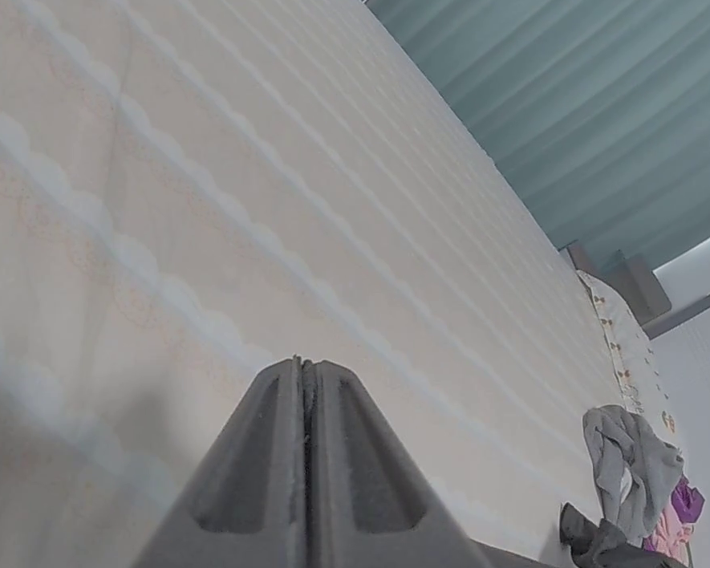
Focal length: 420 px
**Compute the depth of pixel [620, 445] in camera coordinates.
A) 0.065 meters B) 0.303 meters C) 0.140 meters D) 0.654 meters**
D

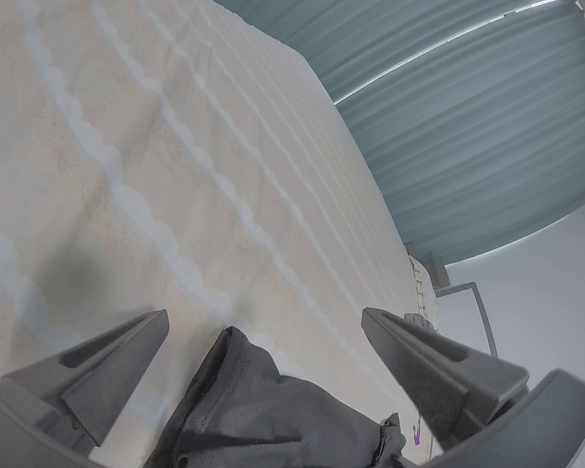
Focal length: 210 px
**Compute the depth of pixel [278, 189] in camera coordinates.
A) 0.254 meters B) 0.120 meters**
A

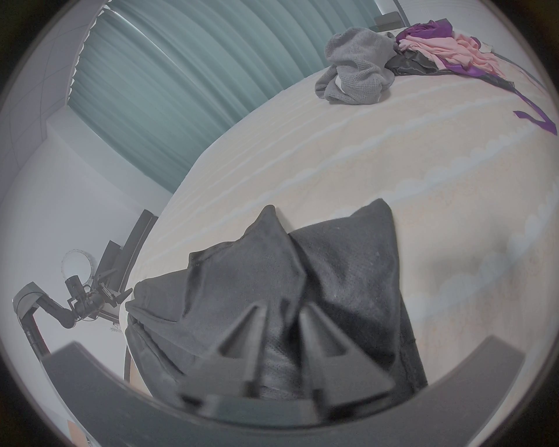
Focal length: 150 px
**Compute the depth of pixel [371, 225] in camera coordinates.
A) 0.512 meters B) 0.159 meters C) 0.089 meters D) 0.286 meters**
C

